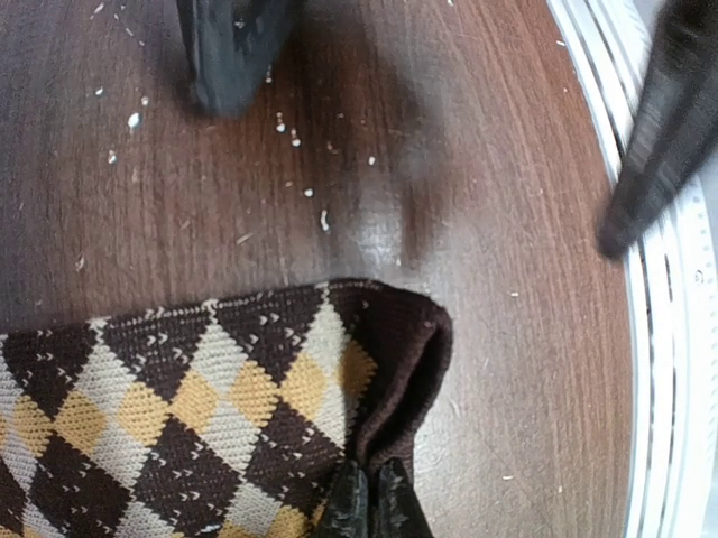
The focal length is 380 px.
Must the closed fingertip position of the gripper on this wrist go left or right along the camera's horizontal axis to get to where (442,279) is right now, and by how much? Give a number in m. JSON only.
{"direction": "right", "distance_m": 0.021}

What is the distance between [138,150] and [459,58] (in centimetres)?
11.4

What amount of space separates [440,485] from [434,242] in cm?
7.6

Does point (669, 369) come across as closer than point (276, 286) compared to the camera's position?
No

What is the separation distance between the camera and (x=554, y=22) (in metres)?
0.15

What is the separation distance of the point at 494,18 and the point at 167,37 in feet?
0.43

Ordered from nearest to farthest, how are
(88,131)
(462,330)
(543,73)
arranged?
(88,131)
(462,330)
(543,73)

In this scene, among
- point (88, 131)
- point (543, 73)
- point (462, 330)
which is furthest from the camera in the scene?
point (543, 73)

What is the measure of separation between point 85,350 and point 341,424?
0.07 meters

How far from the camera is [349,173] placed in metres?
0.10

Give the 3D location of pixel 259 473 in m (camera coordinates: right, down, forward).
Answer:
(-0.027, 0.047, 0.082)

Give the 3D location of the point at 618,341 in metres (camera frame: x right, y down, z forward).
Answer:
(0.111, 0.027, 0.141)

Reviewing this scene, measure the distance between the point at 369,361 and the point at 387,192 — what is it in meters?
0.05

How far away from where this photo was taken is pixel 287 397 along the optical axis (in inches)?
3.40

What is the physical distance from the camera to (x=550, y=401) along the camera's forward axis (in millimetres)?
123

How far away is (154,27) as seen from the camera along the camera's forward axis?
85mm

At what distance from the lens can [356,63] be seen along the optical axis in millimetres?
107

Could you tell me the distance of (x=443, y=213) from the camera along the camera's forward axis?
11.3 cm

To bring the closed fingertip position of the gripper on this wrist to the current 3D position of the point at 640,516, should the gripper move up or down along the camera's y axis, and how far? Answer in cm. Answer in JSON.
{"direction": "down", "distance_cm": 8.0}

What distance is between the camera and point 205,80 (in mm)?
77

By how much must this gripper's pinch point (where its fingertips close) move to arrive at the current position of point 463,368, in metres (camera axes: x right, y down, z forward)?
(0.028, -0.026, 0.018)

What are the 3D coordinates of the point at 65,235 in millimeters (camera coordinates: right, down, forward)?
(-77, -11, 75)

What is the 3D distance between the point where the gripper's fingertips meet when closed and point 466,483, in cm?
3.7

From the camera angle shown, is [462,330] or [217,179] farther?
[462,330]

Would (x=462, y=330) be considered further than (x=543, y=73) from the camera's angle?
No

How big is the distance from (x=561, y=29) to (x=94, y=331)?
9.21 inches

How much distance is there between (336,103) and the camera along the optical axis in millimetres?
104
